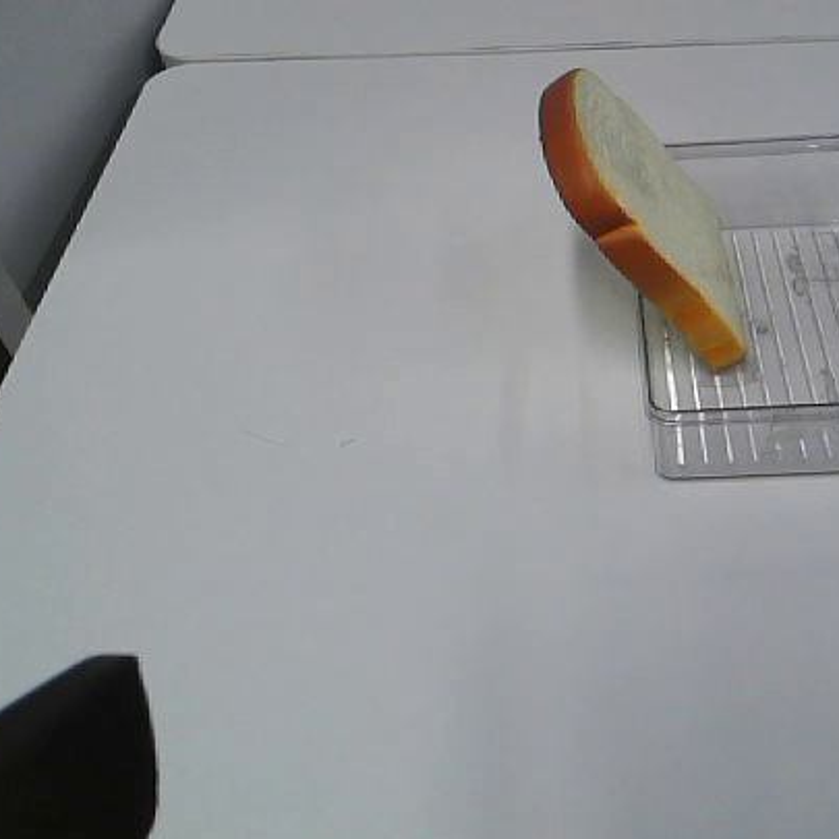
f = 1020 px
On the wrist cam picture, the bread slice at <618, 181> is away from where the fingers aim, vertically, by 2.6 cm up.
The remaining forward travel before the fingers are even with the bread slice at <618, 181> is 34.5 cm.
The crust at <719, 342> is located 37.3 cm from the end effector's fingertips.
To center on the bread slice at <618, 181>, the arm must translate right.
